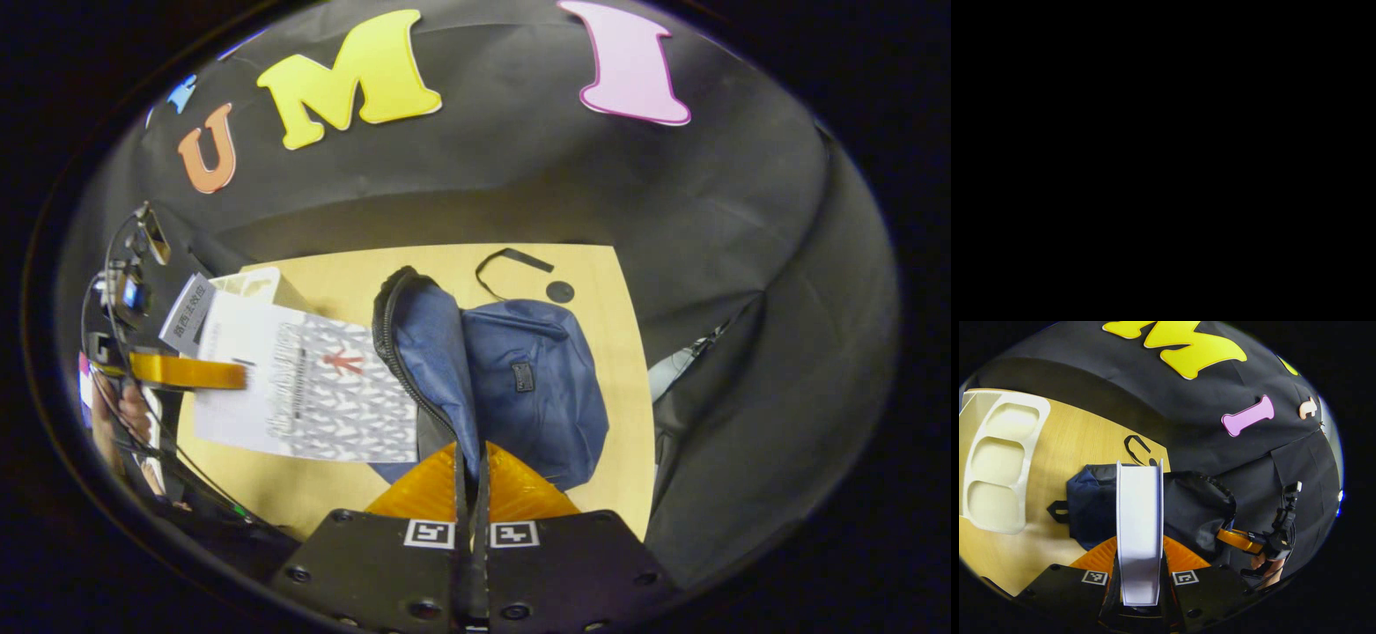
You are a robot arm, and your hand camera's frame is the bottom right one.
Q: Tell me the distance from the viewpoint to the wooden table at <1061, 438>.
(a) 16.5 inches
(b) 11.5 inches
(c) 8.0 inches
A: (b) 11.5 inches
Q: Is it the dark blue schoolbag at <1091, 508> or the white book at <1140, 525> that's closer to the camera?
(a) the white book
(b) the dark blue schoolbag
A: (a) the white book
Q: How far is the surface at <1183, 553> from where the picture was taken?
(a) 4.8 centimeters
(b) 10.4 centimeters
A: (b) 10.4 centimeters
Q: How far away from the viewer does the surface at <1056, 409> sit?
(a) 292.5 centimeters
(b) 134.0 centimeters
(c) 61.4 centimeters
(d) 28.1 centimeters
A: (d) 28.1 centimeters
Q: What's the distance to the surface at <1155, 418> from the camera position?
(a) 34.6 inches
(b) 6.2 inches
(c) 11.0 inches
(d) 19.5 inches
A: (d) 19.5 inches
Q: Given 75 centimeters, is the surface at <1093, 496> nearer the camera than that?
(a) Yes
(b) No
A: (a) Yes
